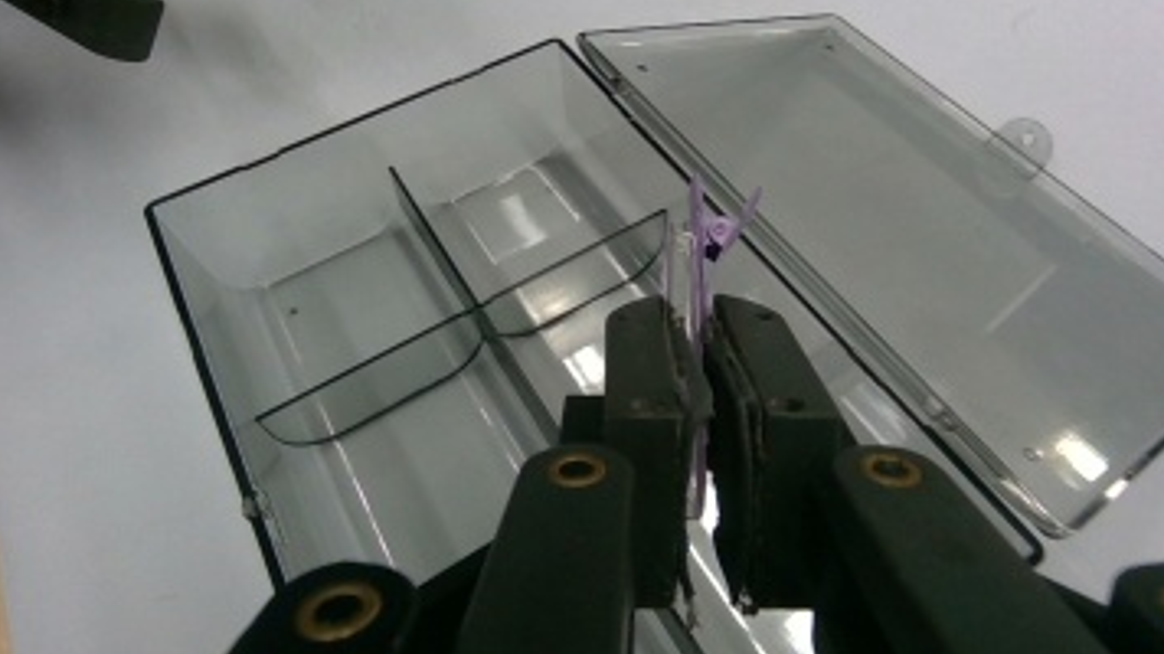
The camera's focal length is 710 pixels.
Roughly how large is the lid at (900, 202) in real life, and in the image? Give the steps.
Actual size ≈ 20.8 cm
Edges: (712, 27), (1163, 445)
Apparent size = sqrt((1163 - 712)^2 + (445 - 27)^2) = 615 px
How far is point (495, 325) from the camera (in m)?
0.21
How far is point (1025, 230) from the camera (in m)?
0.23
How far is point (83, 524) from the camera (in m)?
0.18
